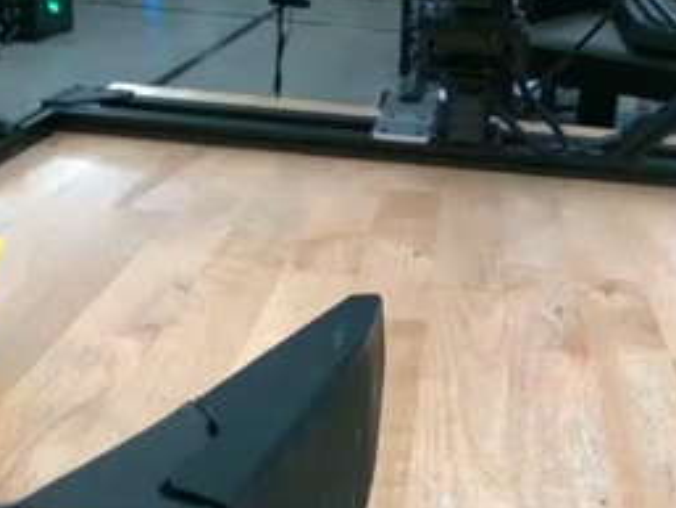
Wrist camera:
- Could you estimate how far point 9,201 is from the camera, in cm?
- 64.3 cm
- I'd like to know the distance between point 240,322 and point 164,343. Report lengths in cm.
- 4.3 cm
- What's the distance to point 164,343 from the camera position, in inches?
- 18.7 in
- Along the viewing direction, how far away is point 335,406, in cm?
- 8.6 cm
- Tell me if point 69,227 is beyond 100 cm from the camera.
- no
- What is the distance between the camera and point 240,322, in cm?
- 49.5 cm
